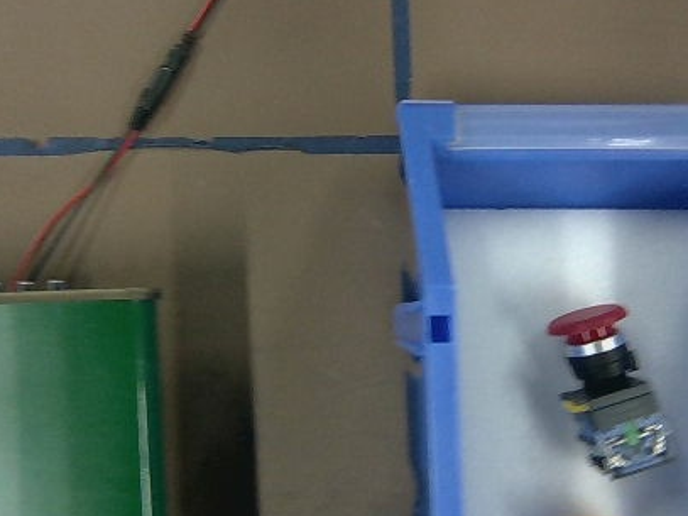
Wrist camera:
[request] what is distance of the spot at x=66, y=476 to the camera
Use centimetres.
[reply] Roughly 35.5 cm
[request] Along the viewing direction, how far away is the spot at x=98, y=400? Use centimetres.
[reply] Roughly 35.8 cm
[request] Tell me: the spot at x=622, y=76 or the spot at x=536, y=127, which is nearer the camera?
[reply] The spot at x=536, y=127
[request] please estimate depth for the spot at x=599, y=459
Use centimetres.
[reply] Roughly 37.3 cm
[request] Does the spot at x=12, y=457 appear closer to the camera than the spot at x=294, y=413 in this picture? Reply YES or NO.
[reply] YES
